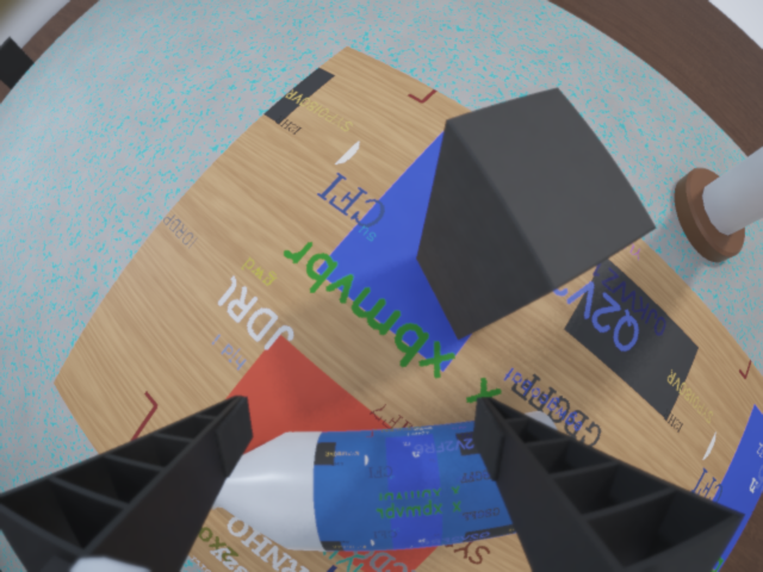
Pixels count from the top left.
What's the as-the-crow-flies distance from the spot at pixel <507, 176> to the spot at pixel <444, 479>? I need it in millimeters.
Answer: approximately 129 mm
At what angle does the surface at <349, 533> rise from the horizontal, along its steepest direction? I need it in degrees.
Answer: approximately 20°
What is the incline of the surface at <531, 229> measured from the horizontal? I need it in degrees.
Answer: approximately 1°
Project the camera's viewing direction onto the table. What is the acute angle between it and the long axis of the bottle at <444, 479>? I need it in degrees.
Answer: approximately 89°
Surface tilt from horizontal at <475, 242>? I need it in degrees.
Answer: approximately 90°
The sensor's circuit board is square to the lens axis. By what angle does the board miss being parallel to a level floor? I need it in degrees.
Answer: approximately 14°
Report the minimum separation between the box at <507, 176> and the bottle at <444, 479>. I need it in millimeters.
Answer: approximately 47 mm
